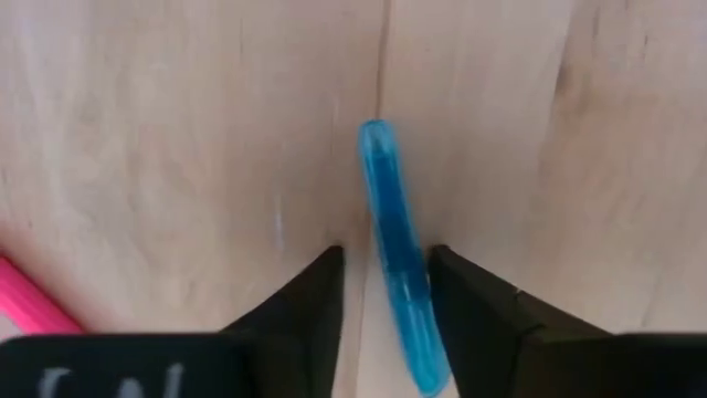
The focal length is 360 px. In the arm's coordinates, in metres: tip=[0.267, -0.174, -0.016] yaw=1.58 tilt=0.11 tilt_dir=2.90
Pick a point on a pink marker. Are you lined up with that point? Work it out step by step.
Pink marker: pixel (33, 304)
Going straight down, the gripper lands at: (389, 264)
Gap right in the picture ≈ -0.104 m
Gap up in the picture ≈ -0.007 m
Picture right, in the arm's axes = (cos(yaw), sin(yaw)) = (cos(1.58), sin(1.58)) = (-0.009, 1.000)
Picture up, in the arm's axes = (-sin(yaw), cos(yaw)) = (-1.000, -0.009)
Move = gap right × picture right + gap up × picture up = -0.104 × (-0.009, 1.000) + (-0.007) × (-1.000, -0.009) = (0.008, -0.104) m
Target = tip + move = (0.267, -0.174) + (0.008, -0.104) = (0.275, -0.278) m
Distance to move = √(0.008² + (-0.104)²) = 0.104 m
Lined up (within 0.02 m)? 0.104 ≥ 0.02, so no
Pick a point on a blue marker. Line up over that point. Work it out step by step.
Blue marker: pixel (392, 239)
Going straight down, the gripper lands at: (389, 264)
Gap right in the picture ≈ -0.001 m
Gap up in the picture ≈ 0.012 m
Picture right, in the arm's axes = (cos(yaw), sin(yaw)) = (cos(1.58), sin(1.58)) = (-0.009, 1.000)
Picture up, in the arm's axes = (-sin(yaw), cos(yaw)) = (-1.000, -0.009)
Move = gap right × picture right + gap up × picture up = -0.001 × (-0.009, 1.000) + 0.012 × (-1.000, -0.009) = (-0.012, -0.001) m
Target = tip + move = (0.267, -0.174) + (-0.012, -0.001) = (0.255, -0.175) m
Distance to move = √((-0.012)² + (-0.001)²) = 0.012 m
Already lined up (within 0.02 m)? 0.012 < 0.02, so yes
